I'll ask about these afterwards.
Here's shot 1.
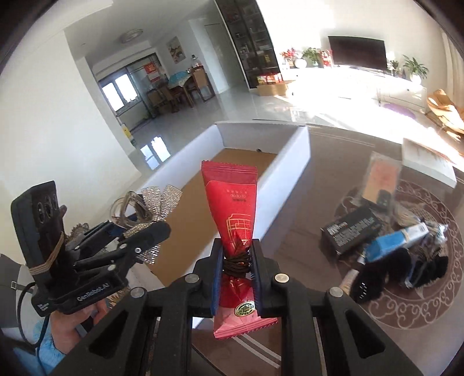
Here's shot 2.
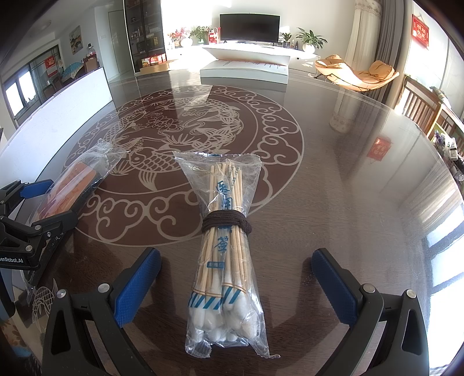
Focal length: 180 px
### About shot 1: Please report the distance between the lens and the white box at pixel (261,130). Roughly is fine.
Somewhere near 43 centimetres.

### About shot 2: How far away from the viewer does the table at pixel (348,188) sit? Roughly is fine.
Around 14 centimetres.

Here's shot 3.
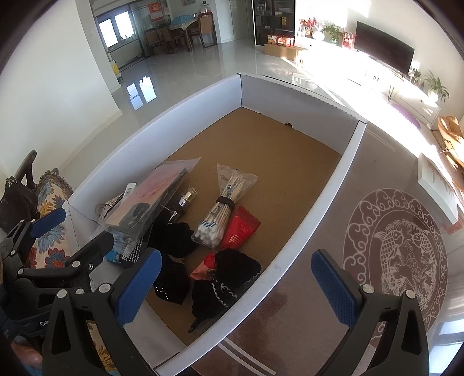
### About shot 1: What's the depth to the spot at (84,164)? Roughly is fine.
The depth is 143 centimetres.

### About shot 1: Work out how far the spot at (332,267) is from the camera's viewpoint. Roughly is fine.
Estimated at 23 centimetres.

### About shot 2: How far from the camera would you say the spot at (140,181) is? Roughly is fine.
Roughly 14 centimetres from the viewpoint.

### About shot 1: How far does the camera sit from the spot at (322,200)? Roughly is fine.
It's about 33 centimetres away.

